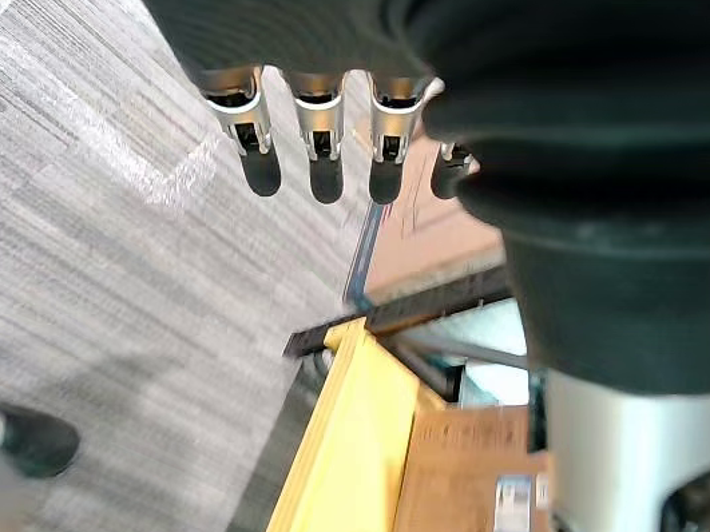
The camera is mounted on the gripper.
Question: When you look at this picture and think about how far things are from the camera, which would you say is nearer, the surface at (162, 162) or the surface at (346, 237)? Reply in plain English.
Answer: The surface at (162, 162) sits closer.

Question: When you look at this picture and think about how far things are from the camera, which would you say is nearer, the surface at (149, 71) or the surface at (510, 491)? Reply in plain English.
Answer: The surface at (510, 491) sits closer.

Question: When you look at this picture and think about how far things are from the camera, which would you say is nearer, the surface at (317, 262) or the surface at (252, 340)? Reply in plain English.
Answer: The surface at (252, 340) sits closer.

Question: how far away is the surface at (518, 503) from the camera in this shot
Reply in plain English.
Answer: Estimated at 17.0 inches.

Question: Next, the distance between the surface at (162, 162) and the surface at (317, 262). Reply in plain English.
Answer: I get 13.3 inches.

